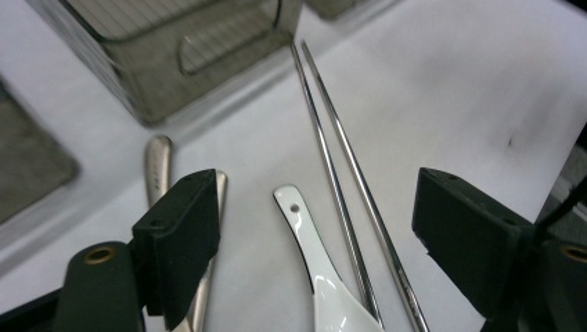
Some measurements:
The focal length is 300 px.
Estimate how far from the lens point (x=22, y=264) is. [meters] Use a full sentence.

The estimated depth of point (x=22, y=264) from the camera is 0.158 m.

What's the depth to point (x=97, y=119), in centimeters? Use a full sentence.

Looking through the camera, point (x=97, y=119) is about 20.1 cm away.

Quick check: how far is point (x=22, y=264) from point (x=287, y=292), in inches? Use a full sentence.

Taking depth into account, point (x=22, y=264) and point (x=287, y=292) are 5.6 in apart.

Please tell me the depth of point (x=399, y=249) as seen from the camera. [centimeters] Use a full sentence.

In camera coordinates, point (x=399, y=249) has a depth of 19.8 cm.

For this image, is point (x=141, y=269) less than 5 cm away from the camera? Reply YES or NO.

NO

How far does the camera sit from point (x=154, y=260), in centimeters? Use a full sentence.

The z-distance from the camera to point (x=154, y=260) is 6.5 cm.

